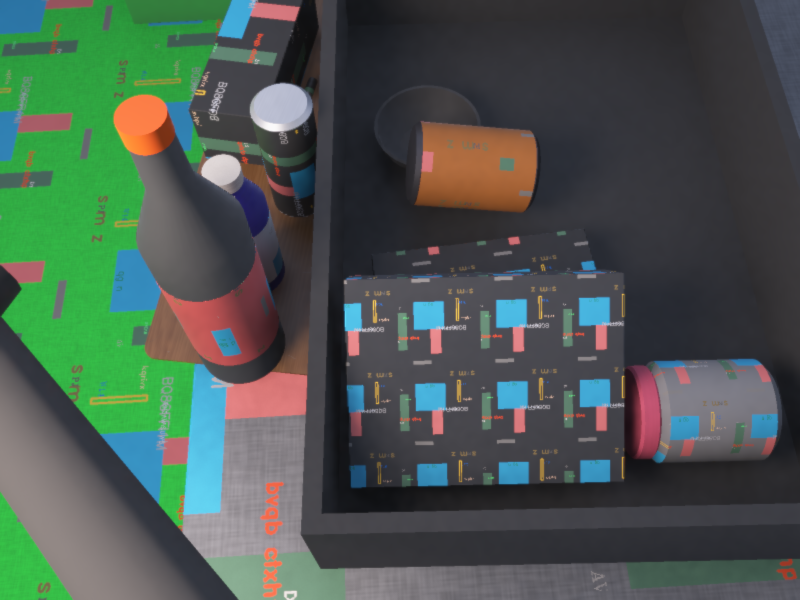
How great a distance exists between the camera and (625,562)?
0.62 m

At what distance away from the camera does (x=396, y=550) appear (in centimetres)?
56.6

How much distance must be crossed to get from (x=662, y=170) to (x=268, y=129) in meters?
0.39

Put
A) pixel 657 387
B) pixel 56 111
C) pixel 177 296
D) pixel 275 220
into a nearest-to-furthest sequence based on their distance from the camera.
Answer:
pixel 177 296, pixel 657 387, pixel 275 220, pixel 56 111

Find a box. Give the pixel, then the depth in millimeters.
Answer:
(485, 378), 594 millimeters

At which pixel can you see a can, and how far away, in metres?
(287, 146), 0.683 metres

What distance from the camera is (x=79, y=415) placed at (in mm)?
415

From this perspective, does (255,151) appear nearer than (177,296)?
No

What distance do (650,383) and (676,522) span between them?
0.12 m

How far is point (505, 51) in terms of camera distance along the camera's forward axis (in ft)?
2.88

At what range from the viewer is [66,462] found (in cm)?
37.6

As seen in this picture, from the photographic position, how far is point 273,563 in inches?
24.71

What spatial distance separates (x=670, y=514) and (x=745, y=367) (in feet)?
0.52

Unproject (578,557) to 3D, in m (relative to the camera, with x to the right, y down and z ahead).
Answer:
(0.133, 0.192, 0.599)

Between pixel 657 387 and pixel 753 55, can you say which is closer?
pixel 657 387

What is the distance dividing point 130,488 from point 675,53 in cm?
74.4

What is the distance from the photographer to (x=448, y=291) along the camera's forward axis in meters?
0.59

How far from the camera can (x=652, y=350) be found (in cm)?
70.2

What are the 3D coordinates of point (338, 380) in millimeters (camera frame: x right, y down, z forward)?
(-51, 67, 671)
